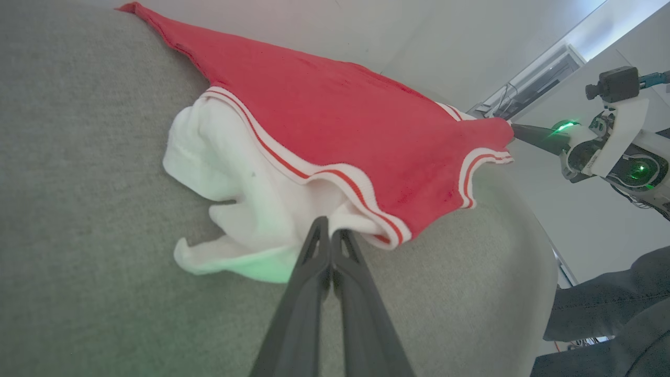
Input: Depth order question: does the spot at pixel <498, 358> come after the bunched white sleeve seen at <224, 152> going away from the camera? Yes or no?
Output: yes
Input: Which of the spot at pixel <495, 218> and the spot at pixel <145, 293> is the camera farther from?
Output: spot at pixel <495, 218>
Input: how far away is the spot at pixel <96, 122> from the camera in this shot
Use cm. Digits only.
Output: 15.1
